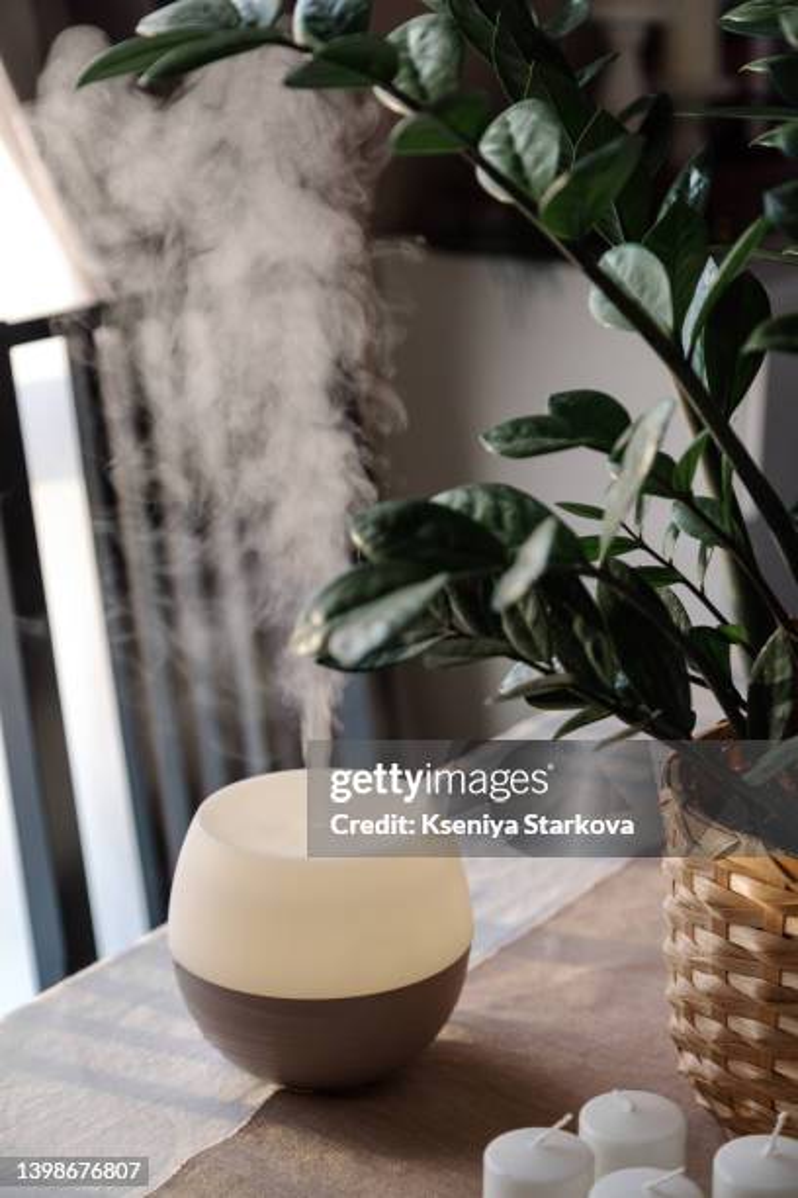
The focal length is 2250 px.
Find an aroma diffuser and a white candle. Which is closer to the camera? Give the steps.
Aroma diffuser: pixel (310, 942), depth: about 98.3 cm
White candle: pixel (646, 1185), depth: about 86.5 cm
Comparison: 86.5 < 98.3
Closer to the camera: white candle
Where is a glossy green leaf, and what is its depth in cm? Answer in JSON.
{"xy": [646, 645], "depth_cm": 90.3}
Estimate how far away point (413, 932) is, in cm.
99.9
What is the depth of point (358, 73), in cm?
76.7
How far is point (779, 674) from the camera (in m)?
0.89
